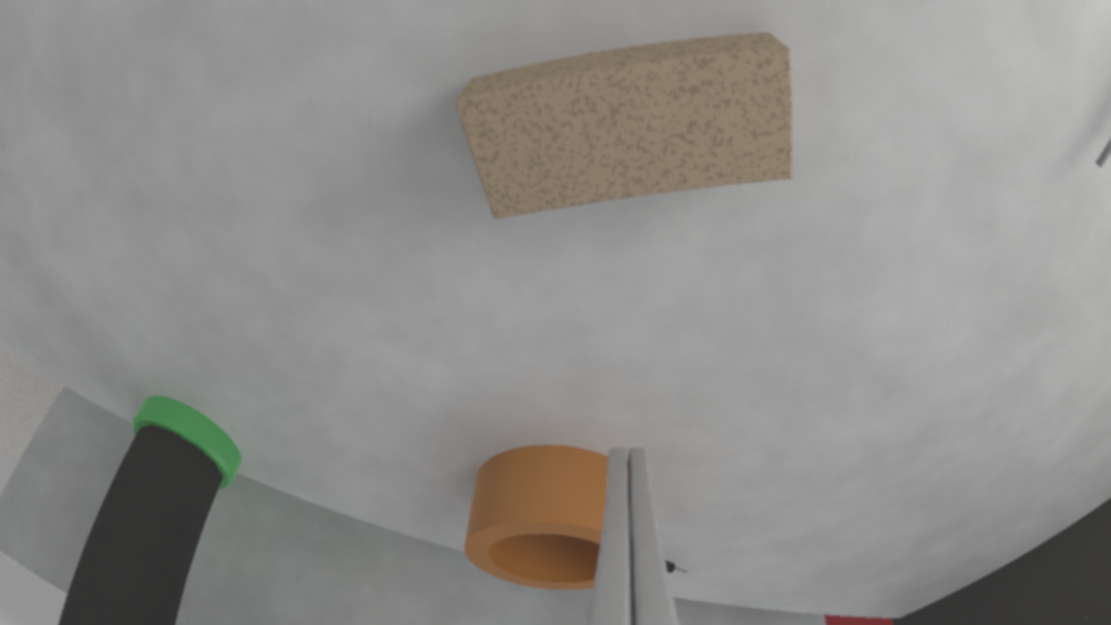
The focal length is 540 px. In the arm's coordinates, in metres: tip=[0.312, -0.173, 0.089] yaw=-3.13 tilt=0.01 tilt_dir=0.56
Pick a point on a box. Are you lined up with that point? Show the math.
Box: at (631, 123)
Where the gripper would land: (623, 261)
Gap right in the image ≈ -0.001 m
Gap up in the image ≈ 0.067 m
Image right, in the arm's axes = (cos(yaw), sin(yaw)) = (cos(-3.13), sin(-3.13)) = (-1.000, -0.012)
Image up, in the arm's axes = (-sin(yaw), cos(yaw)) = (0.012, -1.000)
Move = gap right × image right + gap up × image up = -0.001 × (-1.000, -0.012) + 0.067 × (0.012, -1.000) = (0.002, -0.067) m
Target = tip + move = (0.312, -0.173) + (0.002, -0.067) = (0.314, -0.240) m
Distance to move = √(0.002² + (-0.067)²) = 0.067 m
Lined up (within 0.02 m)? 0.067 ≥ 0.02, so no
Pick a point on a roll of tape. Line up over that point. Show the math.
Roll of tape: at (539, 504)
Where the gripper would land: (623, 261)
Gap right in the image ≈ -0.036 m
Gap up in the image ≈ -0.124 m
Image right, in the arm's axes = (cos(yaw), sin(yaw)) = (cos(-3.13), sin(-3.13)) = (-1.000, -0.012)
Image up, in the arm's axes = (-sin(yaw), cos(yaw)) = (0.012, -1.000)
Move = gap right × image right + gap up × image up = -0.036 × (-1.000, -0.012) + (-0.124) × (0.012, -1.000) = (0.035, 0.124) m
Target = tip + move = (0.312, -0.173) + (0.035, 0.124) = (0.347, -0.049) m
Distance to move = √(0.035² + 0.124²) = 0.129 m
Lined up before the move (within 0.02 m)? 0.129 ≥ 0.02, so no
